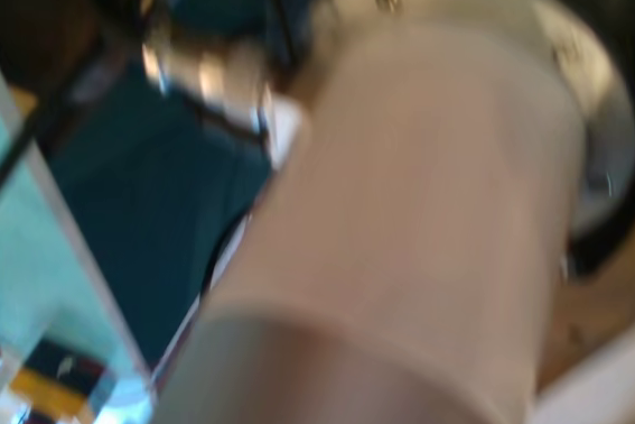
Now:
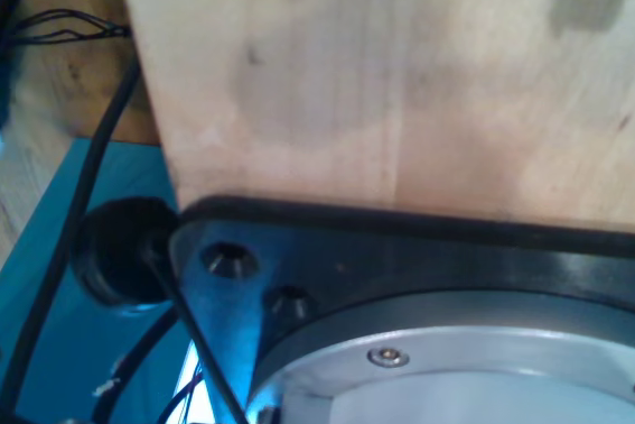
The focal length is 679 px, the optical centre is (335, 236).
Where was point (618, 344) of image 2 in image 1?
[547, 7]
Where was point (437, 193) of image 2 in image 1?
out of view
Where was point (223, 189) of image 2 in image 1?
out of view
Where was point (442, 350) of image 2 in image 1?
[431, 1]
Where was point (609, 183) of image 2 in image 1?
out of view
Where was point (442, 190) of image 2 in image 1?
out of view
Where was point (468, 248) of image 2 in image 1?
out of view
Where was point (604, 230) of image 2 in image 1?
out of view
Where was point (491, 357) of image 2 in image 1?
[462, 12]
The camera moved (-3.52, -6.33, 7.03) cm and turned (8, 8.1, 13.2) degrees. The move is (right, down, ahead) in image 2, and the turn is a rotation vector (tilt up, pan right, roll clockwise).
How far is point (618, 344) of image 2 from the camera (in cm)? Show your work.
In image 1: (547, 7)
Lens distortion: small
With the camera's turn undone = (547, 7) rotated by (-8, -8.1, -13.2) degrees = (397, 84)
Parallax in y = 84 - 344 = -260 px
Pixels from centre = 84 - 236 = -152 px
Depth = (focal length · move down - pixels from centre · move ahead) / parallax = (679 · (-6.33) - (-152) · 7.03) / (-260) = (-4298.07 - (-1068.56)) / (-260) = -3229.51 / (-260) = 12.4 cm
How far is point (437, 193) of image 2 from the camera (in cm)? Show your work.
In image 1: out of view, so can't triangulate
Depth by eye ≈ 12.9 cm
